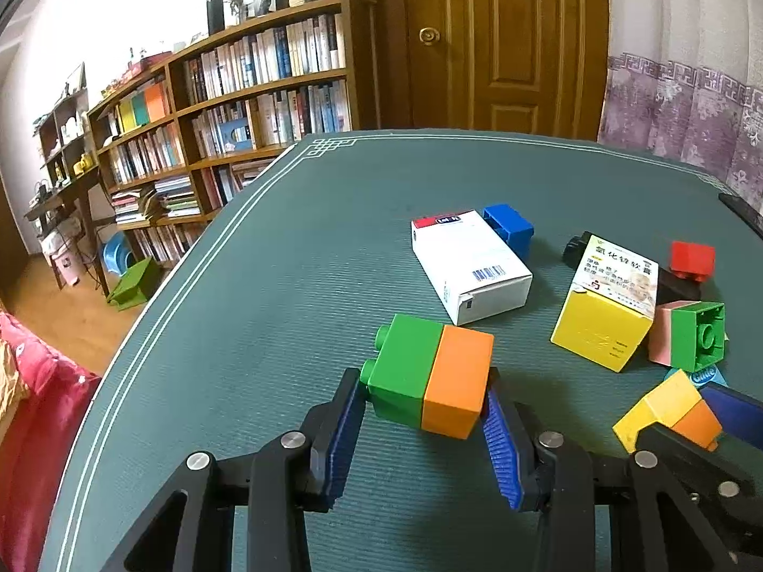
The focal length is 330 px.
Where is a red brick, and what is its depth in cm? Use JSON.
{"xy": [692, 259], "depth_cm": 15.7}
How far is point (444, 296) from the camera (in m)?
0.19
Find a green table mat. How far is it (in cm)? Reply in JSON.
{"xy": [295, 278], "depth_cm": 22.0}
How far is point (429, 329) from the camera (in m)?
0.12
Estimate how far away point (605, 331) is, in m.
0.14
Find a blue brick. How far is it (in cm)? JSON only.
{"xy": [510, 227], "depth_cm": 19.7}
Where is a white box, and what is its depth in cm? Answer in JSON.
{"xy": [472, 273], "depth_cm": 17.5}
